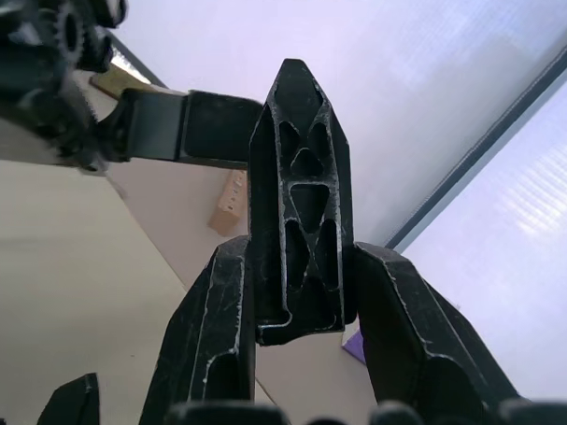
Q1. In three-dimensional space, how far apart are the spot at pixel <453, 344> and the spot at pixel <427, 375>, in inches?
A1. 0.3 in

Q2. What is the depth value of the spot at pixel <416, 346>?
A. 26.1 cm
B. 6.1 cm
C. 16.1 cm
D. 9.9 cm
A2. B

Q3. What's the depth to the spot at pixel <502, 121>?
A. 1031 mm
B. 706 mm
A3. B

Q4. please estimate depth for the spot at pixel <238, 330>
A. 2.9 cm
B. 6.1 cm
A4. B

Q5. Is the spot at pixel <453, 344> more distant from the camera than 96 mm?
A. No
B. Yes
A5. A

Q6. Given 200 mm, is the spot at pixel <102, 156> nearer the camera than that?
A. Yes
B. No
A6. A

